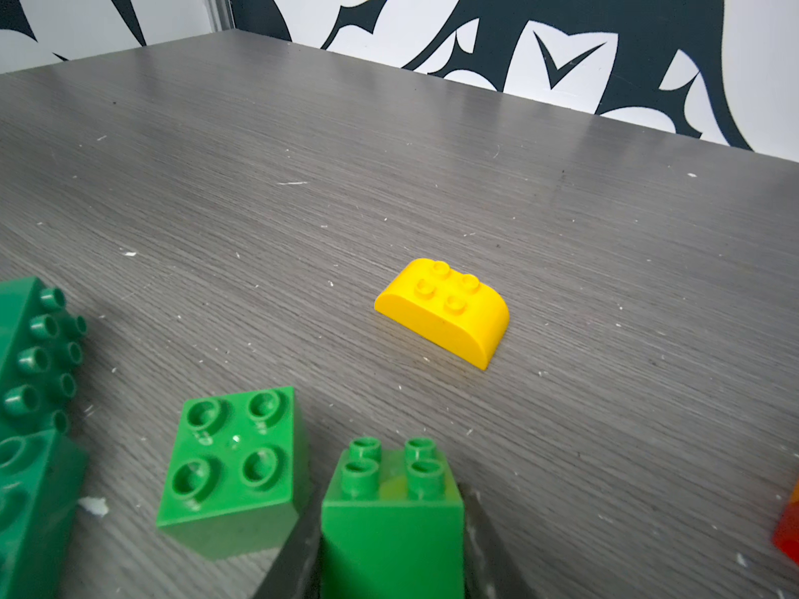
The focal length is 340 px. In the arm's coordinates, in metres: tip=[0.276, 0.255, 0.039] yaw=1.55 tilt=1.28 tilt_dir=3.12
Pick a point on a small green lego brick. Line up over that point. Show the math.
Small green lego brick: pixel (237, 480)
Spot straight below the gripper: (400, 499)
Offset right in the picture ~ -0.042 m
Offset up in the picture ~ 0.000 m
Picture right, in the arm's axes = (cos(yaw), sin(yaw)) = (cos(1.55), sin(1.55)) = (0.021, 1.000)
Picture up, in the arm's axes = (-sin(yaw), cos(yaw)) = (-1.000, 0.021)
Move = offset right * picture right + offset up * picture up = -0.042 * (0.021, 1.000) + 0.000 * (-1.000, 0.021) = (-0.001, -0.042) m
Goal = tip + move = (0.276, 0.255) + (-0.001, -0.042) = (0.275, 0.213) m
Distance to move = sqrt((-0.001)**2 + (-0.042)**2) = 0.042 m
Lined up already (within 0.02 m)? 0.042 >= 0.02, so no
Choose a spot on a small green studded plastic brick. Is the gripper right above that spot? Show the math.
Small green studded plastic brick: pixel (2, 383)
Spot straight below the gripper: (400, 499)
Offset right in the picture ~ -0.127 m
Offset up in the picture ~ 0.025 m
Picture right, in the arm's axes = (cos(yaw), sin(yaw)) = (cos(1.55), sin(1.55)) = (0.021, 1.000)
Picture up, in the arm's axes = (-sin(yaw), cos(yaw)) = (-1.000, 0.021)
Move = offset right * picture right + offset up * picture up = -0.127 * (0.021, 1.000) + 0.025 * (-1.000, 0.021) = (-0.028, -0.126) m
Goal = tip + move = (0.276, 0.255) + (-0.028, -0.126) = (0.248, 0.129) m
Distance to move = sqrt((-0.028)**2 + (-0.126)**2) = 0.129 m
Lined up (within 0.02 m)? 0.129 >= 0.02, so no
